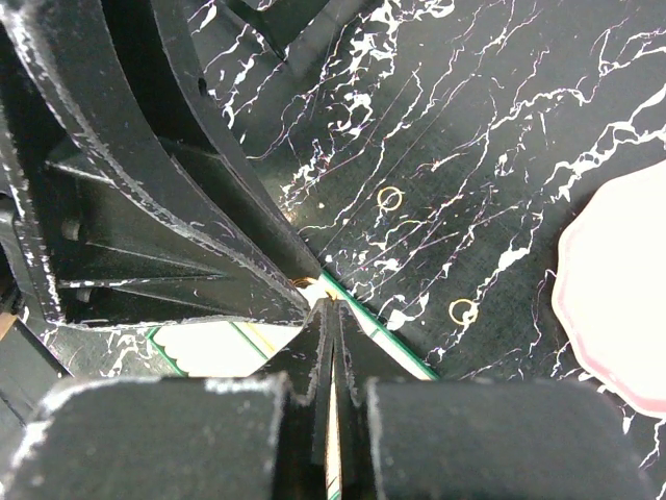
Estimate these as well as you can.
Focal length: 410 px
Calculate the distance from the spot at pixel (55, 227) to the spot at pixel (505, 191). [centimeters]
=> 32.9 centimeters
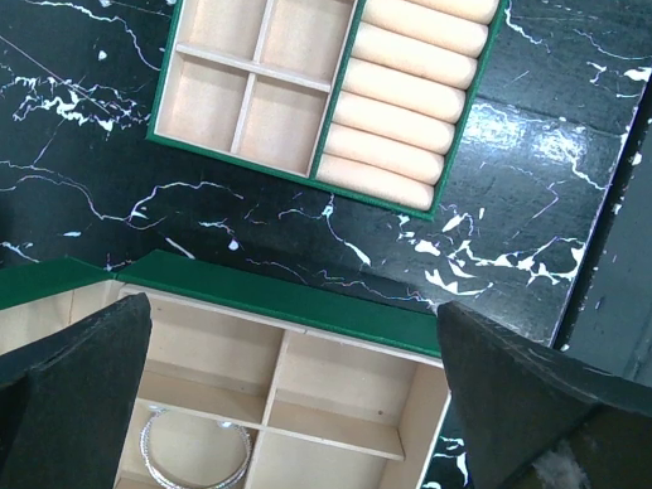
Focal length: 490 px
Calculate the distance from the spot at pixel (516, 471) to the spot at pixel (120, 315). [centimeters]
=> 9.7 centimeters
